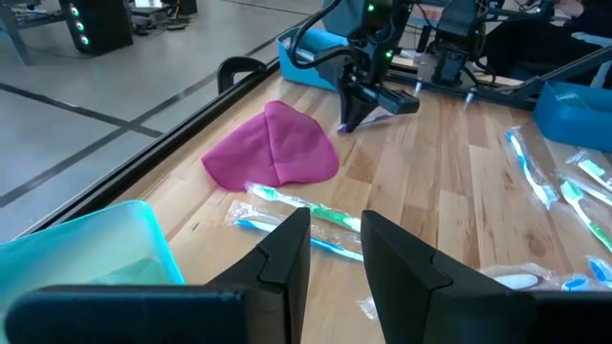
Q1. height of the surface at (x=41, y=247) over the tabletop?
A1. 5.4 cm.

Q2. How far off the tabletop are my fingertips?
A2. 18.2 cm.

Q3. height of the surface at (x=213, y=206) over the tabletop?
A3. 0.0 cm.

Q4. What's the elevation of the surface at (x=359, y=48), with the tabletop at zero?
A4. 13.7 cm.

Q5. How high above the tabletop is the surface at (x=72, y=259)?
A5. 2.9 cm.

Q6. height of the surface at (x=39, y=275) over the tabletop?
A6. 2.6 cm.

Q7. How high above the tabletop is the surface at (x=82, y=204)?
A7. 2.0 cm.

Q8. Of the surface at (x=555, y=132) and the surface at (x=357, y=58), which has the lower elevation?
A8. The surface at (x=555, y=132).

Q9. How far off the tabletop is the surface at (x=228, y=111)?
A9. 0.0 cm.

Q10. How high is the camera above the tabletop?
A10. 26.5 cm.

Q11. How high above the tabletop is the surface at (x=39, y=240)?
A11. 6.2 cm.

